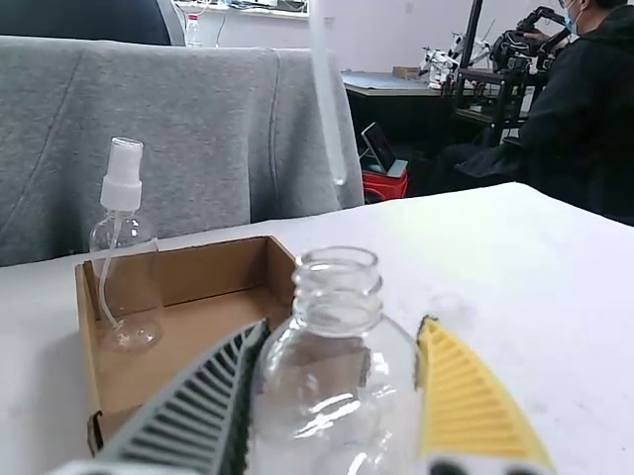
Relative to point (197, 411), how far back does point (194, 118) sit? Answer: Approx. 16.4 inches.
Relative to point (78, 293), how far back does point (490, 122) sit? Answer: Approx. 68.7 inches.
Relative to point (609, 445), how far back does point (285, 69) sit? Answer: Approx. 9.1 inches.
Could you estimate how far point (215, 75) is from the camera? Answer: Approx. 19.5 inches.
